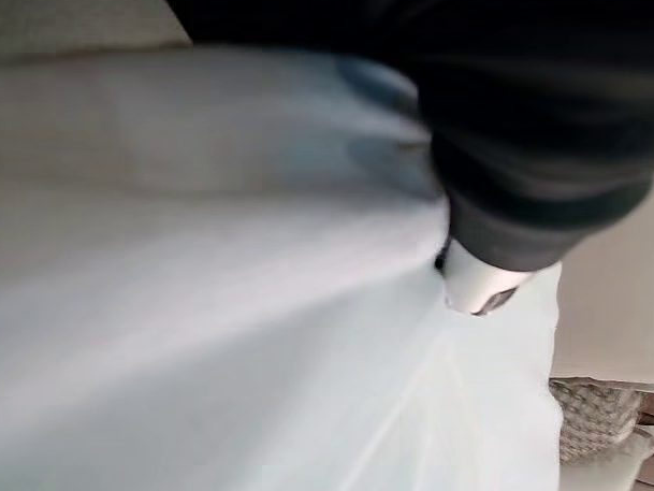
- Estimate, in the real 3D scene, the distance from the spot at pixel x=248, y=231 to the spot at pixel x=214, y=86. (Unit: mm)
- Straight line: 43mm.
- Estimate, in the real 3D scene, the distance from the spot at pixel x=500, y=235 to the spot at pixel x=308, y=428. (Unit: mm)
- Straight line: 82mm.
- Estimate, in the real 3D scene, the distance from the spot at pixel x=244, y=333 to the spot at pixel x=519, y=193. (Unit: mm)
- Straight line: 85mm.
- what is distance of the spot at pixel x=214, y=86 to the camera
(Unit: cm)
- Its depth is about 10.0cm.
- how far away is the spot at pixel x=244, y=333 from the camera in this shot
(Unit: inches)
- Estimated at 3.8in.
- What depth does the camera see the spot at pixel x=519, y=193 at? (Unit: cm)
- 8.8cm.
